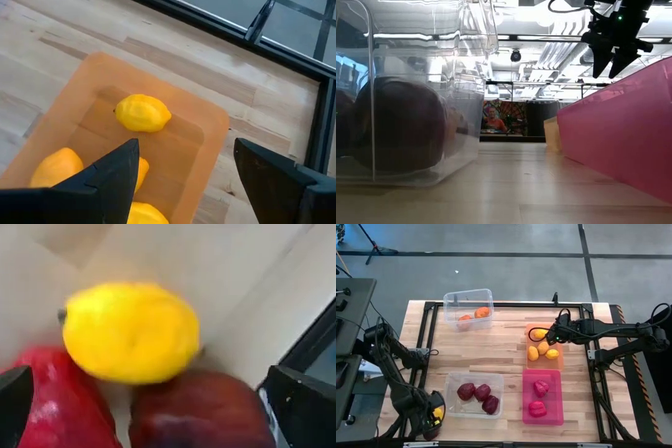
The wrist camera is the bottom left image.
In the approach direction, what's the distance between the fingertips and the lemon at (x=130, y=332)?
3.7 cm
